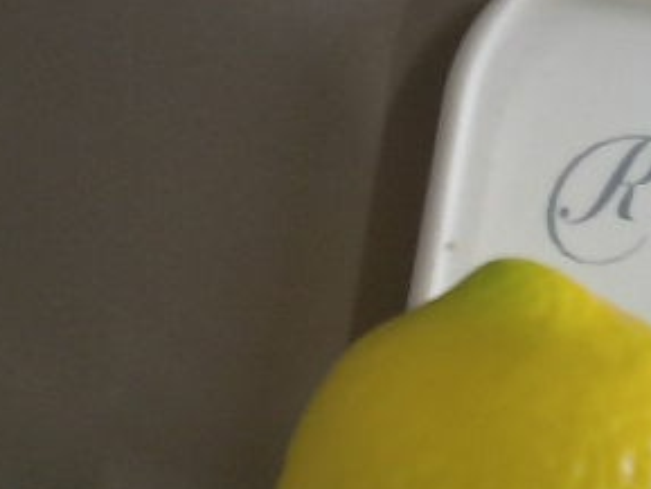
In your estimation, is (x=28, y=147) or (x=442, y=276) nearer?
(x=28, y=147)

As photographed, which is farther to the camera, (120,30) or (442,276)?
(442,276)

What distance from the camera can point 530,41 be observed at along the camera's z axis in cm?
20.0

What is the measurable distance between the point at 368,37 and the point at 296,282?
0.156 ft

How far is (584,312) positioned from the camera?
0.118 metres

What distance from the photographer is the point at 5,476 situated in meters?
0.189

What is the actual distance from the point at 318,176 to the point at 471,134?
0.031 m

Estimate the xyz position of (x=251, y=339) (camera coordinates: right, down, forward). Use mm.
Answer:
(-13, 17, 197)

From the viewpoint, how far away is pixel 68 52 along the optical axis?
18.0cm

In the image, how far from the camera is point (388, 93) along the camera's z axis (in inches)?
7.70

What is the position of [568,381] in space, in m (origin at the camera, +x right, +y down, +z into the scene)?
(0.025, 0.014, 0.108)

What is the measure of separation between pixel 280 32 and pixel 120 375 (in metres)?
0.067

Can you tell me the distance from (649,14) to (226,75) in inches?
3.41

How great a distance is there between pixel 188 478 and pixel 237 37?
8.1cm

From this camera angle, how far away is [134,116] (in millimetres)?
184

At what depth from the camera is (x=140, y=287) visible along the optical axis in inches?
7.46

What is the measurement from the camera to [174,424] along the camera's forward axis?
0.641 ft

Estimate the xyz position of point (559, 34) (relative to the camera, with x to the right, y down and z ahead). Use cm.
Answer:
(4.6, -4.1, 20.1)

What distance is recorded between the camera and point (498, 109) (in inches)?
7.88

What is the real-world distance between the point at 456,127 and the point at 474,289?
79 millimetres
